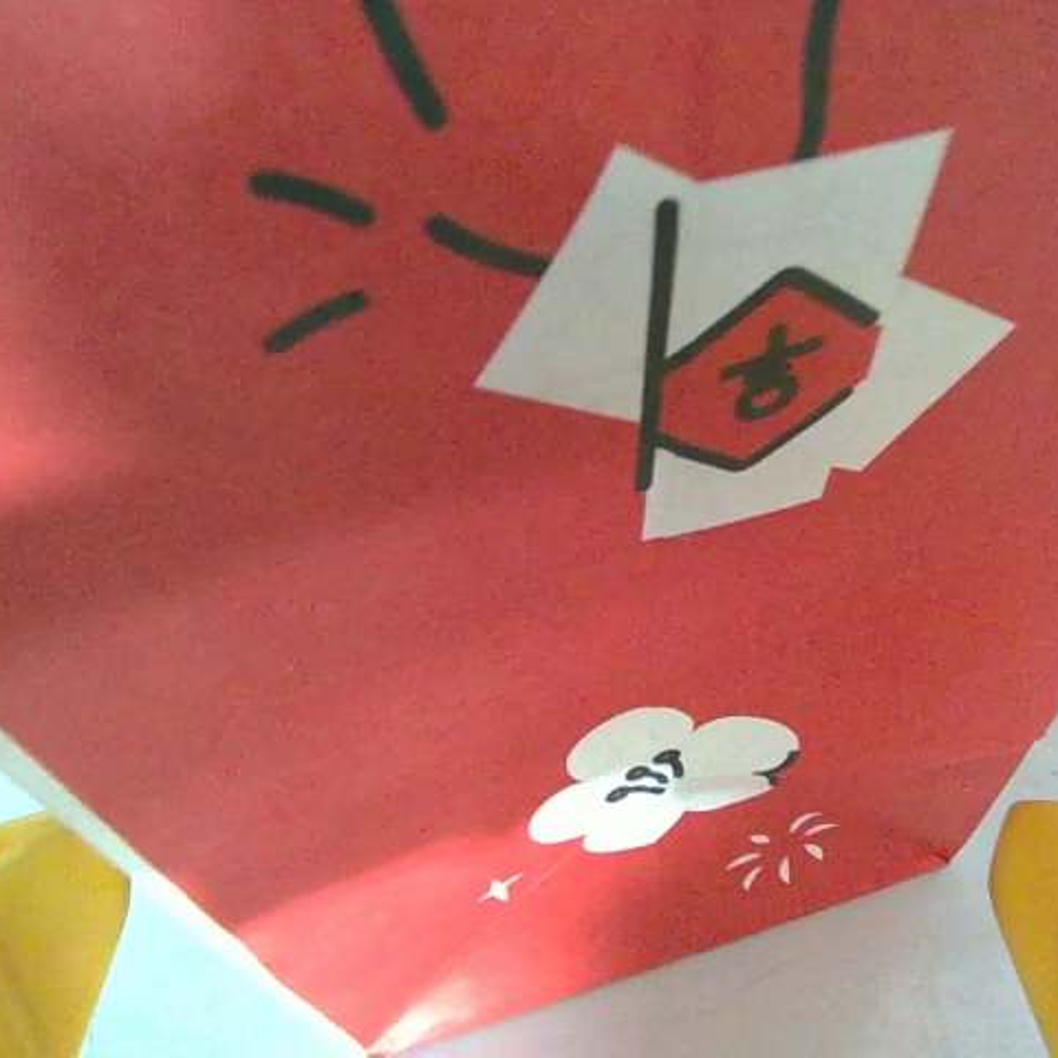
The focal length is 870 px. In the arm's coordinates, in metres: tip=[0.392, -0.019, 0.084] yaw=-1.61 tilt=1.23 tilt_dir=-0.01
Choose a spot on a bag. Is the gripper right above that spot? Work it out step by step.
Bag: at (497, 552)
Where the gripper would land: (555, 850)
Error right in the image ≈ 0.001 m
Error up in the image ≈ 0.002 m
Image right, in the arm's axes = (cos(yaw), sin(yaw)) = (cos(-1.61), sin(-1.61)) = (-0.039, -0.999)
Image up, in the arm's axes = (-sin(yaw), cos(yaw)) = (0.999, -0.039)
Move = error right × image right + error up × image up = 0.001 × (-0.039, -0.999) + 0.002 × (0.999, -0.039) = (0.002, -0.001) m
Goal = tip + move = (0.392, -0.019) + (0.002, -0.001) = (0.394, -0.020) m
Distance to move = √(0.002² + (-0.001)²) = 0.002 m
Lined up (within 0.02 m)? 0.002 < 0.02, so yes
